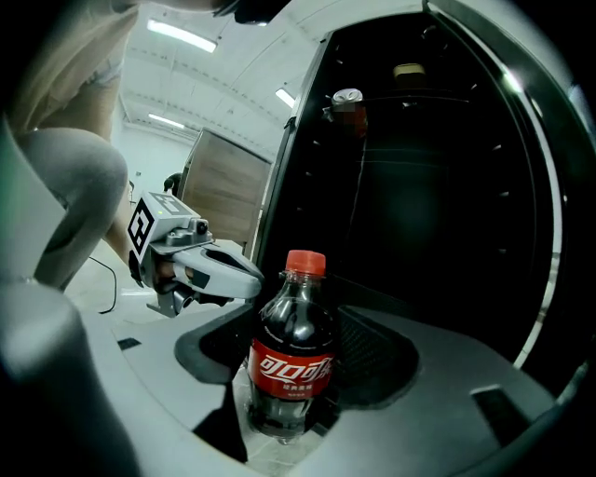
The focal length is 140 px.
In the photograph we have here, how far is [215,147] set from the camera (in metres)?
0.60

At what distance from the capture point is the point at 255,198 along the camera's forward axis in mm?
874

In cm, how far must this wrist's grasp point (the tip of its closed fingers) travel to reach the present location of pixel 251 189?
87.3

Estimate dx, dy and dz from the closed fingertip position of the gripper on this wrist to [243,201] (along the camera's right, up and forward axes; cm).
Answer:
(-34.0, 29.7, 71.1)

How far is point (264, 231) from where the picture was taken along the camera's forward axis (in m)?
0.23

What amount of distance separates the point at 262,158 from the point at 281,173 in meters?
0.76

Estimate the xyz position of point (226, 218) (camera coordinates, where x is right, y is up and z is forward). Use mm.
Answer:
(-430, 134, 769)

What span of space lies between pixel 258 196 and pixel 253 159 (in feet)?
0.77

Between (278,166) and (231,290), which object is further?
(278,166)

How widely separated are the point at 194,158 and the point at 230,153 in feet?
0.66

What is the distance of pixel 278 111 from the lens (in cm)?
244.0

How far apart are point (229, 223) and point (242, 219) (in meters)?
0.09

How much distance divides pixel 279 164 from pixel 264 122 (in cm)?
396.9

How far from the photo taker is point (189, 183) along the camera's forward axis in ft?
1.87

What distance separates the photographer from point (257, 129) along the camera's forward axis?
313.8 centimetres

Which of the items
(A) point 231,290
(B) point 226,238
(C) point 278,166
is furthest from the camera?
(B) point 226,238

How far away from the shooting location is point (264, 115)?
2.52 m

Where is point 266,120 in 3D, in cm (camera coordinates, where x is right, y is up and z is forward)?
(-76.3, 282.5, 264.5)

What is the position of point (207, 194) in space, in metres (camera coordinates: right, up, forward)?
(-0.490, 0.249, 0.646)

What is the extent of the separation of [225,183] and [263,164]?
28.6cm

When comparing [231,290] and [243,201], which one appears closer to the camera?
[231,290]

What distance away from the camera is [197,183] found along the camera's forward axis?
1.953 feet

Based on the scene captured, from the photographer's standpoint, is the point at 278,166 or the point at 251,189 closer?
the point at 278,166

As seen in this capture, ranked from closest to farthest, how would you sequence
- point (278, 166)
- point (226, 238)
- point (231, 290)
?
point (231, 290) < point (278, 166) < point (226, 238)

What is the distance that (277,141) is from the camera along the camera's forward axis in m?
3.61
